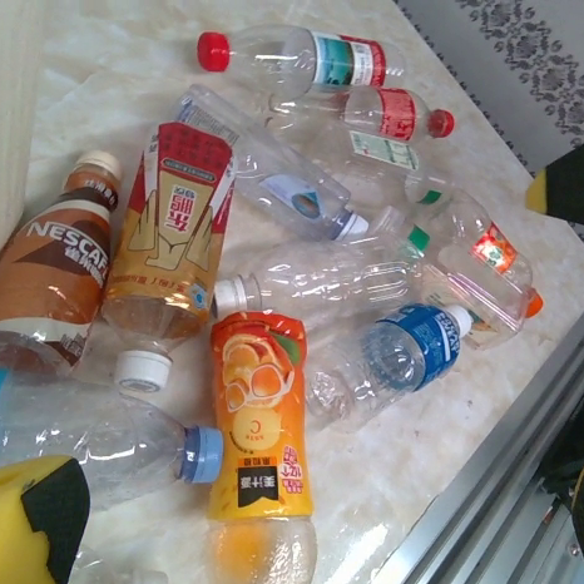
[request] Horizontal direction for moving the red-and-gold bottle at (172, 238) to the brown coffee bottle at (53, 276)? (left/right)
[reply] left
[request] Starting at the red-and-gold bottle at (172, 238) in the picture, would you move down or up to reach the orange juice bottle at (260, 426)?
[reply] down
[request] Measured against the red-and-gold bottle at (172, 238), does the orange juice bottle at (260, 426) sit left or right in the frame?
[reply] right
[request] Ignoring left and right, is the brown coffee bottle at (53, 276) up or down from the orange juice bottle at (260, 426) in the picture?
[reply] up
